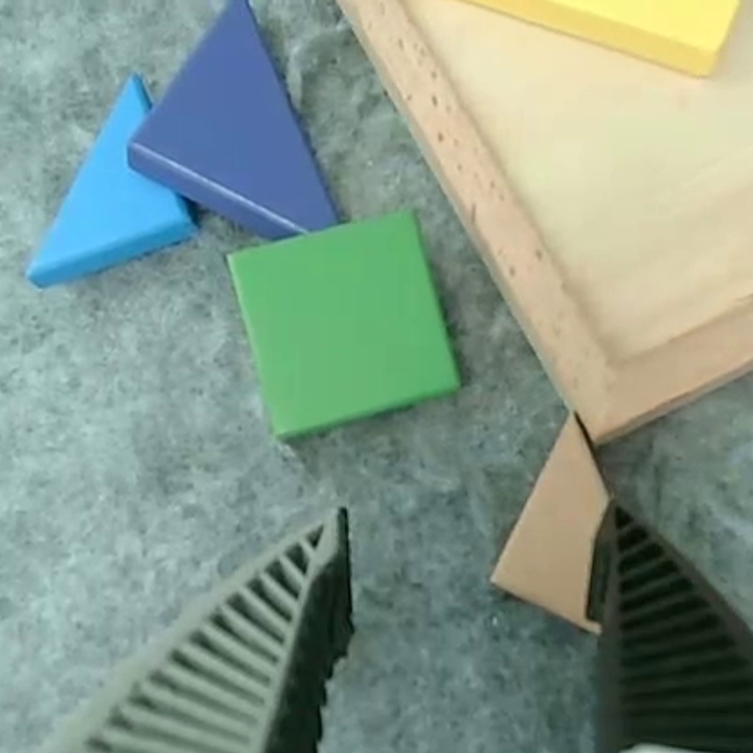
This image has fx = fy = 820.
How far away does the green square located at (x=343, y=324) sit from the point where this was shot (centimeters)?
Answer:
About 13.1 centimeters.
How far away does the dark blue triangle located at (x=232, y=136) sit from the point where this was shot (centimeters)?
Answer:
About 14.5 centimeters.
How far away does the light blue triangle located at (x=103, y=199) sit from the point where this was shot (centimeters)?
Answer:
About 14.8 centimeters.
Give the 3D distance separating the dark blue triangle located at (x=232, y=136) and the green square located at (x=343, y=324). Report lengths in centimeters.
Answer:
Around 4.3 centimeters, point to point.
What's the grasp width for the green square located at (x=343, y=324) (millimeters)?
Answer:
I'd estimate 31 millimeters.
